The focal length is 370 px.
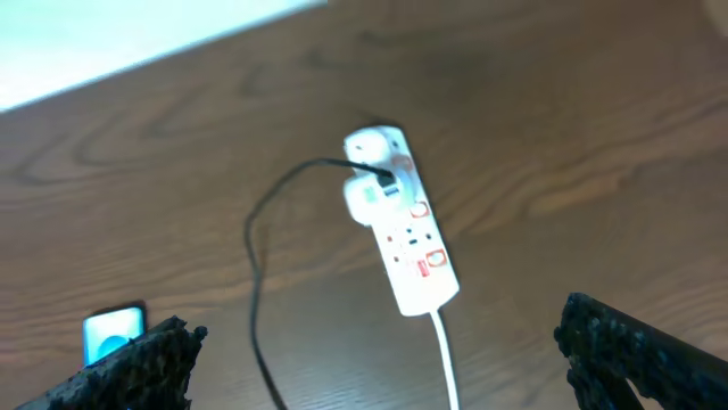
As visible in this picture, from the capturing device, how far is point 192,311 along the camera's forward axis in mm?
426

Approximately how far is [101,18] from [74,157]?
0.605ft

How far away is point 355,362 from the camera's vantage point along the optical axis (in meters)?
0.393

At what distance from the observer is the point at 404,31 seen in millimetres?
468

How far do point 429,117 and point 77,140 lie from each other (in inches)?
18.36

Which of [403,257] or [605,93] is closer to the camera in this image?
[403,257]

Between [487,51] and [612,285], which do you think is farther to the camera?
[487,51]

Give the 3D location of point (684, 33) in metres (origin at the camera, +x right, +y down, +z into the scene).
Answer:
(0.374, -0.196, 0.423)

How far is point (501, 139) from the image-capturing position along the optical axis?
42.5 centimetres

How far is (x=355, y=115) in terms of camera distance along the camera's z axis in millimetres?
452

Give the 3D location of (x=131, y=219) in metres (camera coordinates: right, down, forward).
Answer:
(-0.287, 0.020, 0.460)

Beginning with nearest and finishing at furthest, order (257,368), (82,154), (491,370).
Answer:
1. (491,370)
2. (257,368)
3. (82,154)

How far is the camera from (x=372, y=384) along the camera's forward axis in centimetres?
38.7

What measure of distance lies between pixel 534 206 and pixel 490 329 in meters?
0.141

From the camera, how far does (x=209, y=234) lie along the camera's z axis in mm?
443

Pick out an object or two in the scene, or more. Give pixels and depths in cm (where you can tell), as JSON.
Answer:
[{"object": "phone", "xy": [114, 330], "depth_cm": 42.3}, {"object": "socket", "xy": [397, 232], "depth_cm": 39.0}, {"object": "cable", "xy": [248, 230]}]

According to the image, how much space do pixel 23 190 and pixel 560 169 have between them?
677mm

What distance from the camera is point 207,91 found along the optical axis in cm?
48.4
